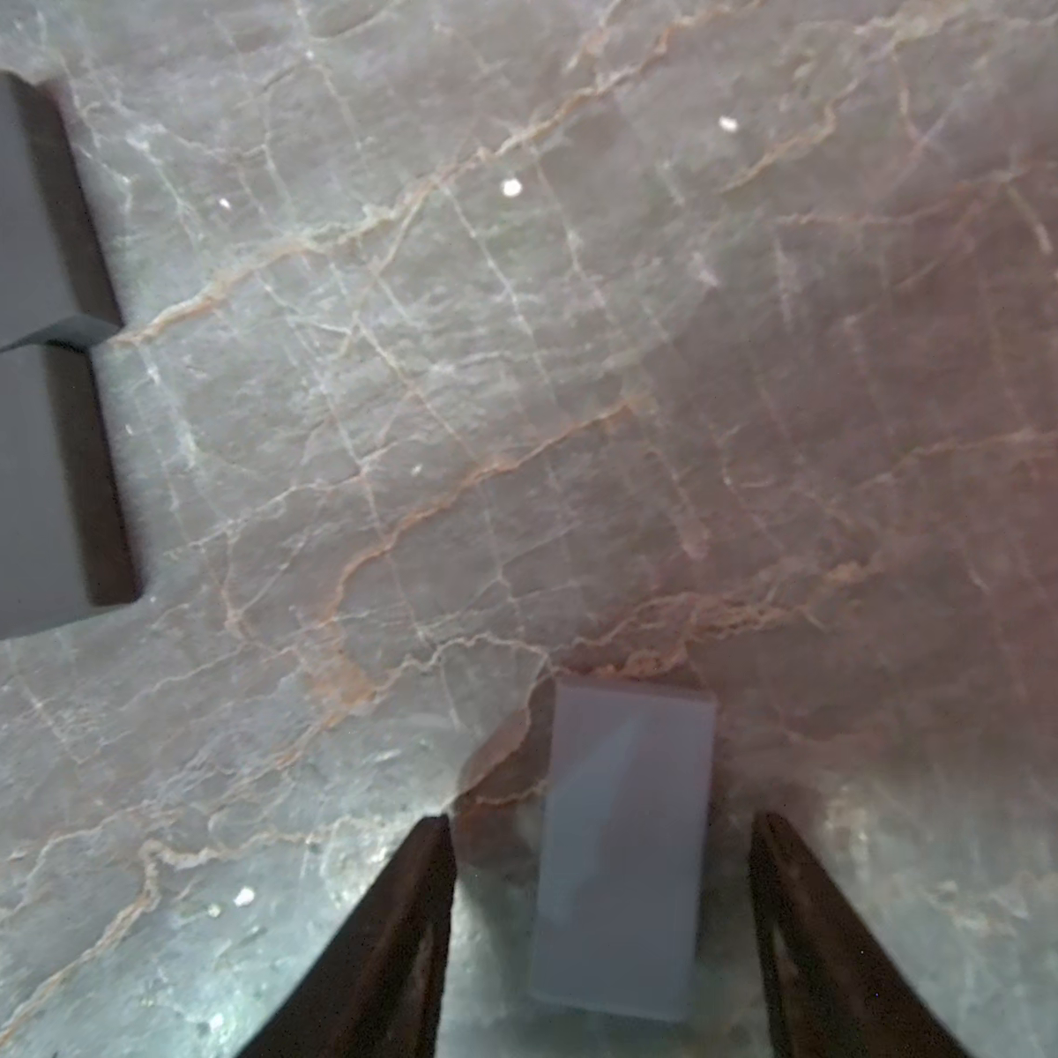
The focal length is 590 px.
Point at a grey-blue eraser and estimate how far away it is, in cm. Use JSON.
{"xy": [630, 733], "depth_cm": 9.1}
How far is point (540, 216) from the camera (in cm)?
10.4
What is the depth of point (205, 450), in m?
0.11
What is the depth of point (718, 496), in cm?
10.0
